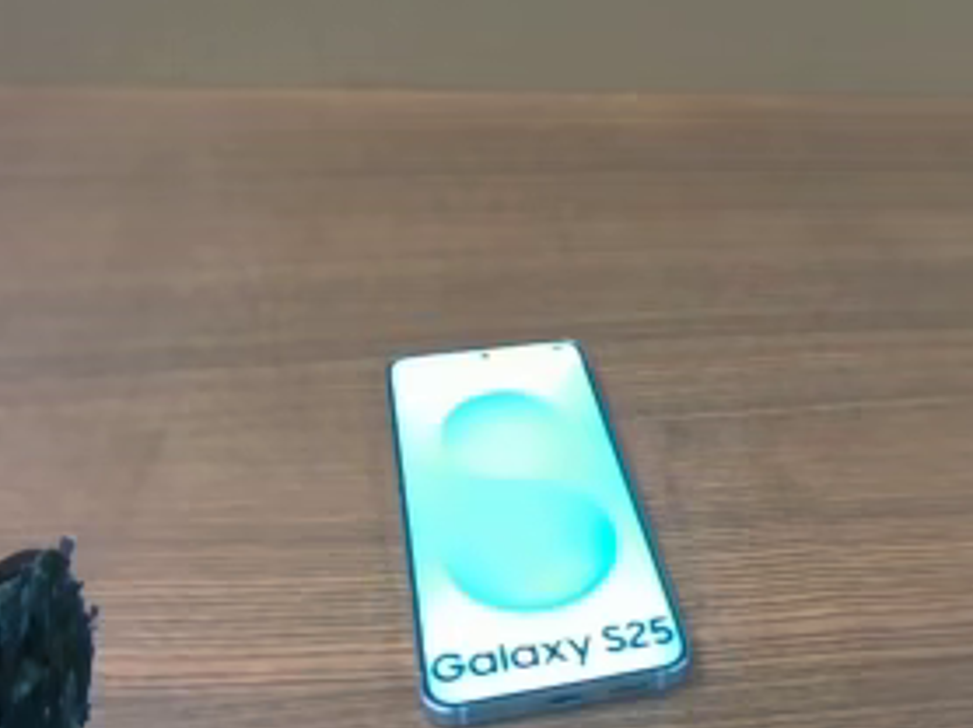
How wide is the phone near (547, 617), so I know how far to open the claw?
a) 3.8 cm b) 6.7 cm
b
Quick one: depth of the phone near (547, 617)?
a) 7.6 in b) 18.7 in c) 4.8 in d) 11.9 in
d
